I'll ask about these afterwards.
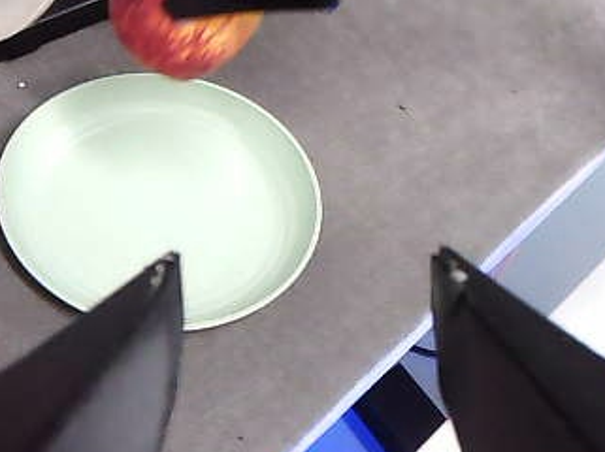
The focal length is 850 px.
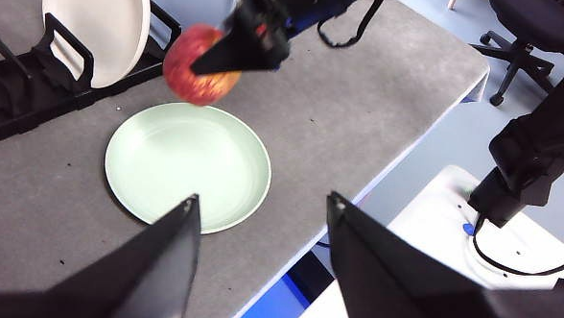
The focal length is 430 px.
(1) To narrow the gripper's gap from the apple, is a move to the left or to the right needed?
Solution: left
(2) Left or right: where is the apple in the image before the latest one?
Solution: left
